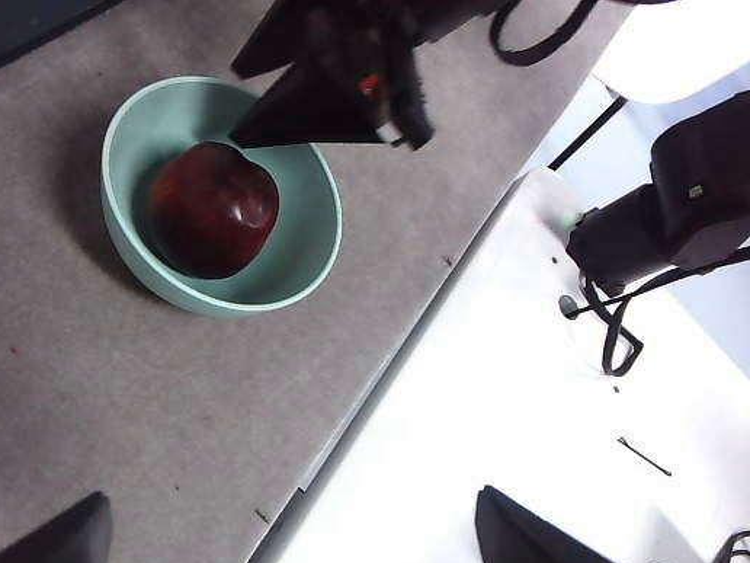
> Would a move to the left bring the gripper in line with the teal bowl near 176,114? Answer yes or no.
yes
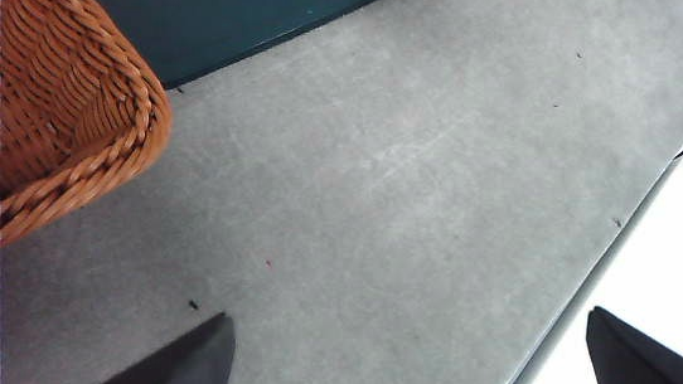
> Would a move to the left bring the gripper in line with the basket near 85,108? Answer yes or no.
yes
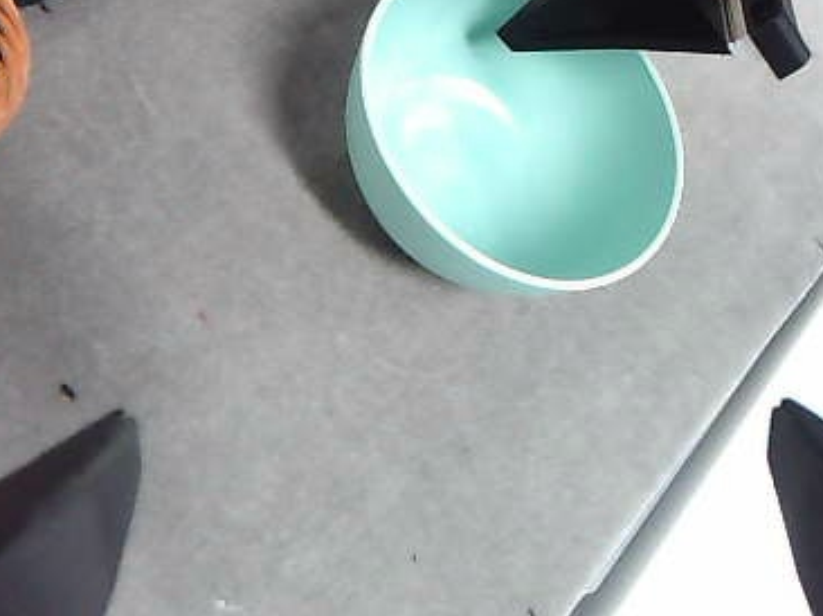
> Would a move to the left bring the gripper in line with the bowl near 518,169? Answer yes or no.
no
